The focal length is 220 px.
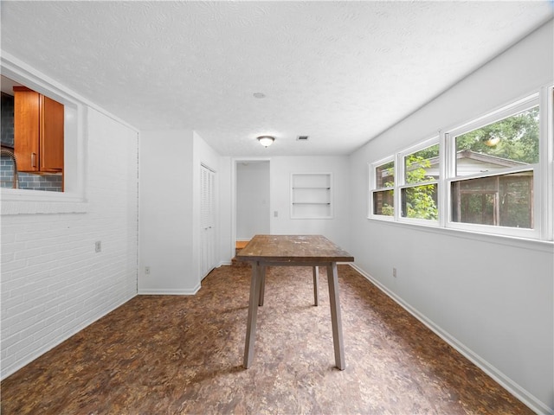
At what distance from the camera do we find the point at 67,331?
2086 millimetres

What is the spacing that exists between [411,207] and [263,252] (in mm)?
2114

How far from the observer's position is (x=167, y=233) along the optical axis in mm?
3135

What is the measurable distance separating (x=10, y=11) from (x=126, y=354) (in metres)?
2.43

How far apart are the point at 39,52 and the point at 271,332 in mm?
2914

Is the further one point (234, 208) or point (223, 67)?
point (234, 208)

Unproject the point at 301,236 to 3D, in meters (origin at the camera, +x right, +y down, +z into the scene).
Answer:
(0.32, 0.38, 2.87)

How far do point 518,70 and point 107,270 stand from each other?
4.11 metres

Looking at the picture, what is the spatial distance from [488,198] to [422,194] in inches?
32.4

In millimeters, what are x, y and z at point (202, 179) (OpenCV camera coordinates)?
(-1248, -469, 3670)

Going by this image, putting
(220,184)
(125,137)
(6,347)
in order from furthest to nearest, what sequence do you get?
(220,184) → (125,137) → (6,347)

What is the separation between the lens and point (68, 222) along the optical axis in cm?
212

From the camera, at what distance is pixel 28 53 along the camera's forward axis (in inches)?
62.2

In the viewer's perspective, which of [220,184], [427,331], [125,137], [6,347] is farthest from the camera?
[220,184]

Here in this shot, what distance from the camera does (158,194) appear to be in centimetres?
313

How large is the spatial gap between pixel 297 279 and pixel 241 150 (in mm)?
2626

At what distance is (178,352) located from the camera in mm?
1877

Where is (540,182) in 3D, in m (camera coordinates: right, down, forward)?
(1.62, -0.15, 1.35)

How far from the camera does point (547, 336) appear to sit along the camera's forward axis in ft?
4.24

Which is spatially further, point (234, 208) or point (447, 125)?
point (234, 208)

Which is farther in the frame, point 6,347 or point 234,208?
point 234,208

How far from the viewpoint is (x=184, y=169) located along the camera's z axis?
3133 millimetres

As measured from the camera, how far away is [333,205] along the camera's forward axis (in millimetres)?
4852
